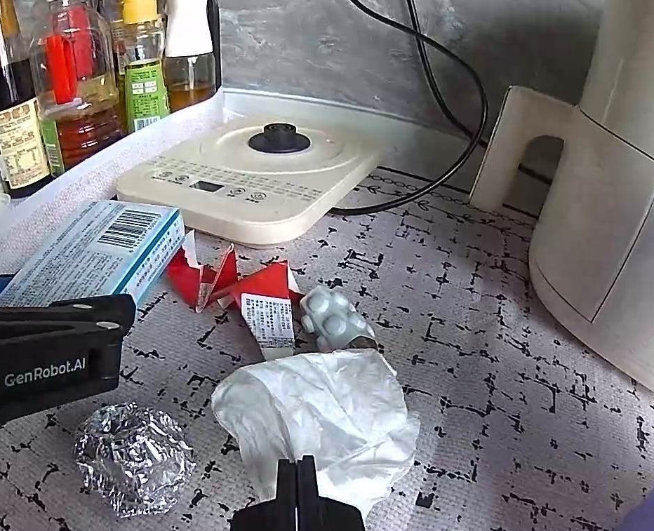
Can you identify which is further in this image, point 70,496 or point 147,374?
point 147,374

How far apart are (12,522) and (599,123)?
0.365 metres

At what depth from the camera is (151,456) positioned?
13.5 centimetres

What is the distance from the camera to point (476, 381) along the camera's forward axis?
219mm

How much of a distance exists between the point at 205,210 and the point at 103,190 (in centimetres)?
14.1

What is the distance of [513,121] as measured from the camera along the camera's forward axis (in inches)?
11.55

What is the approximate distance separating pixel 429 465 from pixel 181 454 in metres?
0.110

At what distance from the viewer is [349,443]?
13.9 centimetres

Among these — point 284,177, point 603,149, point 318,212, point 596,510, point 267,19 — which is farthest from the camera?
point 267,19

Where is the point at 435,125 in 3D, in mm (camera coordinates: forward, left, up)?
(429, -113, 150)

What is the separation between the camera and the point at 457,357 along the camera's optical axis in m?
0.235

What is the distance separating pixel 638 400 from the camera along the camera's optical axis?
8.66 inches

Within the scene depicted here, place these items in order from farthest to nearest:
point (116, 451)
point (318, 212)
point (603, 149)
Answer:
point (318, 212) > point (603, 149) > point (116, 451)

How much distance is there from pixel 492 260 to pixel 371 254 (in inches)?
3.91

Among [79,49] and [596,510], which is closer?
[596,510]

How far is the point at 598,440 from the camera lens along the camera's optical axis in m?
0.194

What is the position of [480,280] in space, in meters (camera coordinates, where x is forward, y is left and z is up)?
(0.298, -0.110, -0.007)

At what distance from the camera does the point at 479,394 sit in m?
0.211

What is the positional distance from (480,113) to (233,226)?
11.10 inches

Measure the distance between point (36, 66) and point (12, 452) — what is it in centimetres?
34.0

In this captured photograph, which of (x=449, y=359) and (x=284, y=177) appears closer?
(x=449, y=359)

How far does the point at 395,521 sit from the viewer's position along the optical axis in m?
0.152

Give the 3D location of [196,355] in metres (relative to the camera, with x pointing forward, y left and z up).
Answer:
(0.218, 0.069, -0.047)
